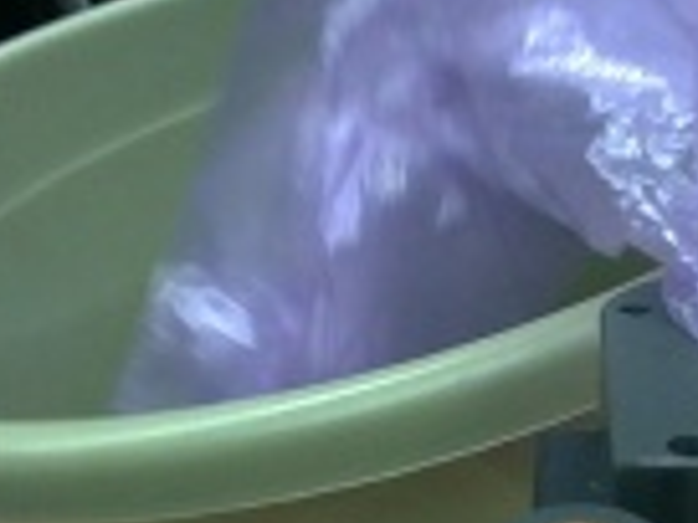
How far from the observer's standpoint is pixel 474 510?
0.131 meters

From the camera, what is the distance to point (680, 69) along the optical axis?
12.4cm

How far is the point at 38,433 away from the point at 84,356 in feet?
0.530

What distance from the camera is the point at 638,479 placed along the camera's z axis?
78 millimetres

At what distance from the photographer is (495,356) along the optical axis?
0.115 metres

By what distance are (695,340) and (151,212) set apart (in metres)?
0.228

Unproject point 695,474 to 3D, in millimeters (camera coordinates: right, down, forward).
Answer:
(25, 15, 77)

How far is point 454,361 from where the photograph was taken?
0.123 meters

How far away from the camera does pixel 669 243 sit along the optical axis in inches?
4.13

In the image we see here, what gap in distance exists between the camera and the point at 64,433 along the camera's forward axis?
0.435 feet

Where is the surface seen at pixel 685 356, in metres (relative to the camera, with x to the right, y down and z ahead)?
(0.029, 0.008, 0.094)

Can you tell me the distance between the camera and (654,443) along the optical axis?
0.080 m

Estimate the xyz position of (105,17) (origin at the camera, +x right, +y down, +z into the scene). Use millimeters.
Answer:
(-57, -59, 302)

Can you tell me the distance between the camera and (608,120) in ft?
0.398
